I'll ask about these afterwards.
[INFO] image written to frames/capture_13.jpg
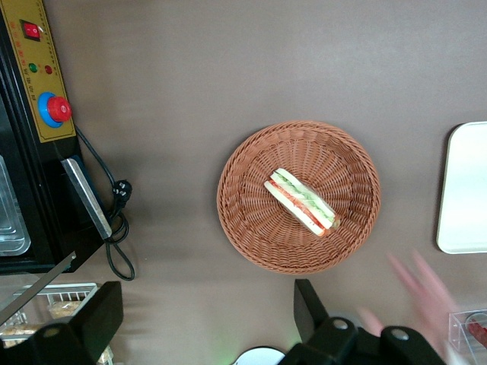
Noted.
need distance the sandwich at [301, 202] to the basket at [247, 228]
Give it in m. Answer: 0.147 m
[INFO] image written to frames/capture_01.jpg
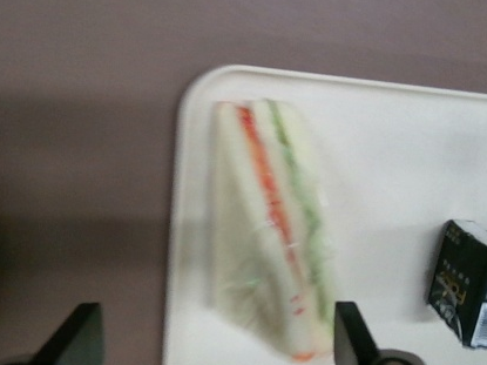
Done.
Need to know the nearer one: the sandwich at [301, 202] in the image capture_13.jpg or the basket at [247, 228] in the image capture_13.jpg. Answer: The sandwich
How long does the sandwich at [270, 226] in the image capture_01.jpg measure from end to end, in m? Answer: 0.146 m
